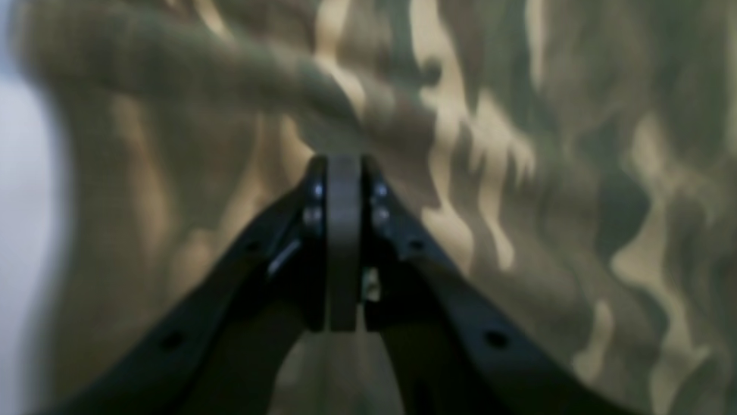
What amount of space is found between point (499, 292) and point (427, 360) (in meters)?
0.072

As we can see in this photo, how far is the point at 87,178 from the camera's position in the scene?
131mm

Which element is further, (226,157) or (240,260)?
(226,157)

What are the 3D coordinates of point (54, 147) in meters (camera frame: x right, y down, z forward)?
(-0.106, -0.020, 0.131)

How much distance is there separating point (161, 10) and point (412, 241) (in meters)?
0.123

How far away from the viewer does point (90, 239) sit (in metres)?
0.129

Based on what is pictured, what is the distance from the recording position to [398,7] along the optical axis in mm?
146

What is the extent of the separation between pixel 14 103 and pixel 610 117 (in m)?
0.206

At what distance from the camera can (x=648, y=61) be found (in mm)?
150

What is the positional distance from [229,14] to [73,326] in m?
0.117

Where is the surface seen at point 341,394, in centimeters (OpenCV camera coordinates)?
(-0.9, 6.1, 13.5)

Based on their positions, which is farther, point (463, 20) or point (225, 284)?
point (463, 20)

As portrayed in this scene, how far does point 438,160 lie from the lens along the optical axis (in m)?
0.143

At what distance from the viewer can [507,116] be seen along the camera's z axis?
0.478 feet

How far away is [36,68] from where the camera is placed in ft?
0.434

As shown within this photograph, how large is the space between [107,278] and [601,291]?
16.4 cm

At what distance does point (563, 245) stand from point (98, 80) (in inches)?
6.64

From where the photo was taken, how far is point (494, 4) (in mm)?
149

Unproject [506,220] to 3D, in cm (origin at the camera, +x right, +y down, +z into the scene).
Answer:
(4.7, 0.5, 14.5)

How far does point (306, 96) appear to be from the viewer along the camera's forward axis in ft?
0.453

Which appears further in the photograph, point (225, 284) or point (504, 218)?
point (504, 218)
